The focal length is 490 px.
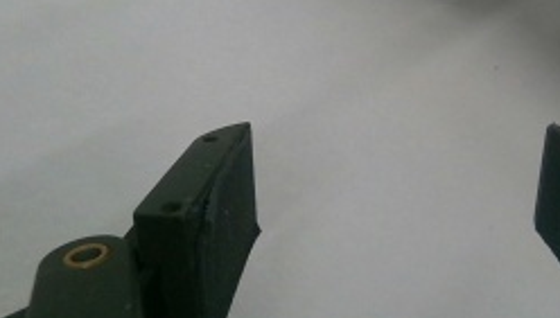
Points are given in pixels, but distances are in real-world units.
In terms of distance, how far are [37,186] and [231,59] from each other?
0.081m

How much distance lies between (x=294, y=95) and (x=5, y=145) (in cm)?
9.8

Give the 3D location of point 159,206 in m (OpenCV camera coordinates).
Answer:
(-0.017, 0.007, 0.074)

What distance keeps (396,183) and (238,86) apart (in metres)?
0.072

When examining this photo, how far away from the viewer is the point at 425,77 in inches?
8.97

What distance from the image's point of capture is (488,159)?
21.7 centimetres

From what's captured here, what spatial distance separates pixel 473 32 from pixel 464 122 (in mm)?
66

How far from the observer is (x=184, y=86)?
0.182 meters

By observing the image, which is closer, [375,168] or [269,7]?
[375,168]

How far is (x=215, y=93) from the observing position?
0.185 metres

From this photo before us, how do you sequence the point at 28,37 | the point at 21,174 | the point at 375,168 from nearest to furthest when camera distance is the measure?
the point at 21,174
the point at 28,37
the point at 375,168

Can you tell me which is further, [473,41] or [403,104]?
[473,41]

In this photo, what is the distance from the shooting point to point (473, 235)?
7.60 inches

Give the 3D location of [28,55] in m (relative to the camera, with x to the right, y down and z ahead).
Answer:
(-0.080, -0.034, 0.169)

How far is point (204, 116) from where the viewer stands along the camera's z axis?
0.587 ft

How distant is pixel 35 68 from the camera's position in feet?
0.550

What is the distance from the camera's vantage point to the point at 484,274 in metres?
0.186

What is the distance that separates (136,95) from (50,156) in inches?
1.33

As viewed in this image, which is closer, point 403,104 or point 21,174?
point 21,174

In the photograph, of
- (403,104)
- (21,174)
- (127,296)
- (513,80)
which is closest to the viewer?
(127,296)

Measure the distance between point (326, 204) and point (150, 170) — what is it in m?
0.061

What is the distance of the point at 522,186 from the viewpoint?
216mm

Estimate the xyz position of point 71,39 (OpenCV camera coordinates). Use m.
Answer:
(-0.070, -0.041, 0.177)
